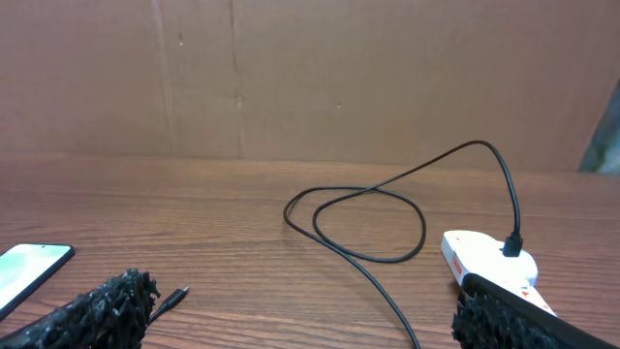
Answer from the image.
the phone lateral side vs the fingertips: left
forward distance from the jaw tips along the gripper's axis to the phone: 0.208 m
